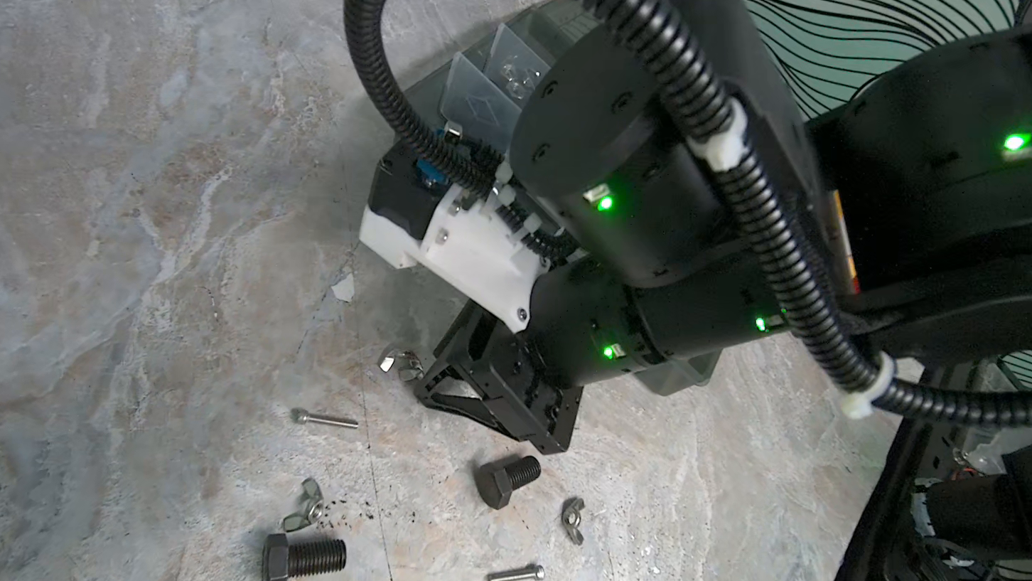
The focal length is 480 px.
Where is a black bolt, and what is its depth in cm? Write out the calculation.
Location: (316, 557)
Edge pixels: (262, 563), (345, 563)
Apparent span = 345 - 262 = 83 px
Physical span ≈ 4.1 cm
Distance from the camera = focal length * physical span / apparent span = 480 * 4.1 / 83 = 23.7 cm
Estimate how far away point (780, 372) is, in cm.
45.1
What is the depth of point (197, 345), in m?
0.283
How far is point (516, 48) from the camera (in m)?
0.415
